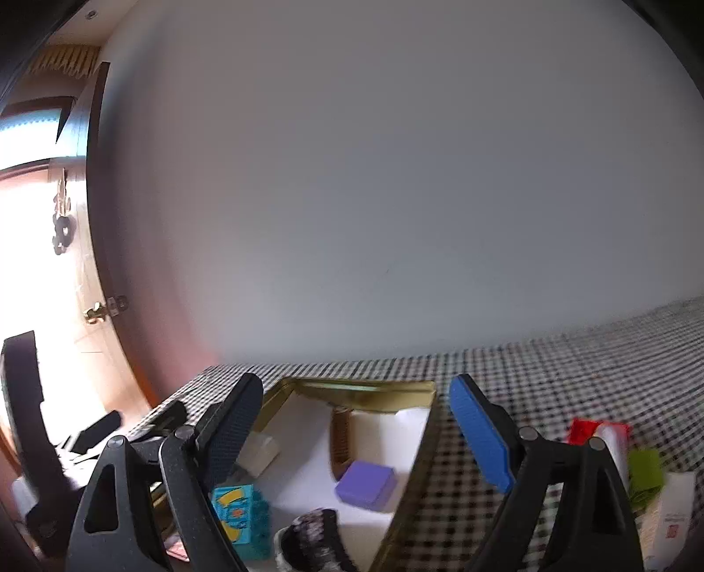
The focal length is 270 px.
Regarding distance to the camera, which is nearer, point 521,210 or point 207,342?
point 521,210

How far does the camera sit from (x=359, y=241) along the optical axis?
42.3 cm

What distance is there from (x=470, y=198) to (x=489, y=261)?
0.321ft

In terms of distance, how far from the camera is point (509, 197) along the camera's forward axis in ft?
1.076

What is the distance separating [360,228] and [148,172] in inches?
23.94

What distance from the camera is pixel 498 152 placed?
310 millimetres

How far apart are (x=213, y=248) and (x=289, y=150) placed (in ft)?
0.866

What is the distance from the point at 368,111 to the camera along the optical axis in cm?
33.9

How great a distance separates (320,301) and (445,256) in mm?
228

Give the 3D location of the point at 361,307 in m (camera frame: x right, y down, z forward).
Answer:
(0.019, 0.007, 0.462)

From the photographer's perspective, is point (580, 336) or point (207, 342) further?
point (207, 342)

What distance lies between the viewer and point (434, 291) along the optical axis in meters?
0.412

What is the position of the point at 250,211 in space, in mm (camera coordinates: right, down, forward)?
(-189, -172, 462)

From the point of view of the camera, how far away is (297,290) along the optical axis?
0.488 metres

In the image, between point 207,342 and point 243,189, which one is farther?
point 207,342

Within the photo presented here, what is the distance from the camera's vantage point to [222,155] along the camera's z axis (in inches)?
17.09

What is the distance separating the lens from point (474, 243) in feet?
1.200

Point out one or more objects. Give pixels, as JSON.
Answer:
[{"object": "green packet", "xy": [644, 473]}, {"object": "purple block", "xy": [364, 484]}]
